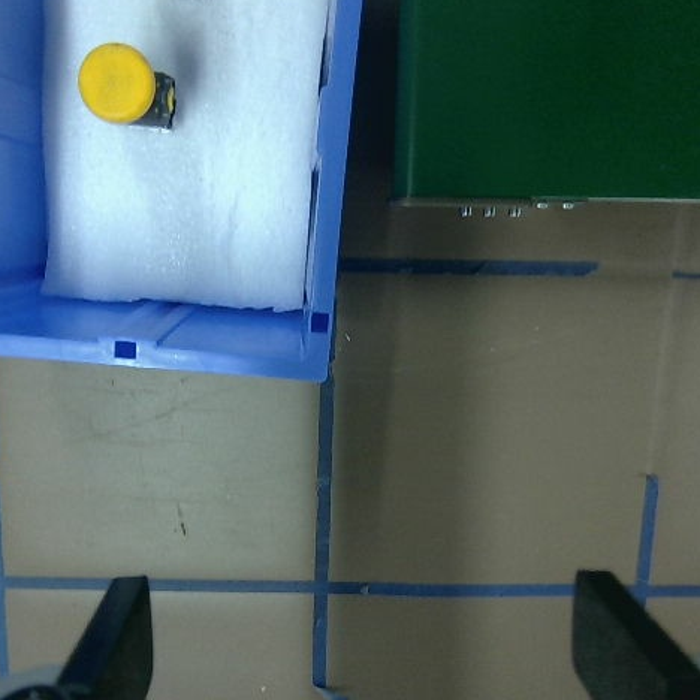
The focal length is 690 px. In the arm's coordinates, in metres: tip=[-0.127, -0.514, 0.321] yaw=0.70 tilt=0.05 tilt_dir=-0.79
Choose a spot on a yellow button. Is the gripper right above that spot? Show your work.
Yellow button: at (117, 80)
Going straight down, the gripper lands at: (319, 357)
Offset right in the image ≈ -0.105 m
Offset up in the image ≈ 0.162 m
Image right, in the arm's axes = (cos(yaw), sin(yaw)) = (cos(0.70), sin(0.70)) = (0.765, 0.644)
Image up, in the arm's axes = (-sin(yaw), cos(yaw)) = (-0.644, 0.765)
Move = offset right × image right + offset up × image up = -0.105 × (0.765, 0.644) + 0.162 × (-0.644, 0.765) = (-0.185, 0.056) m
Goal = tip + move = (-0.127, -0.514) + (-0.185, 0.056) = (-0.312, -0.458) m
Distance to move = √((-0.185)² + 0.056²) = 0.193 m
Lined up (within 0.02 m)? 0.193 ≥ 0.02, so no
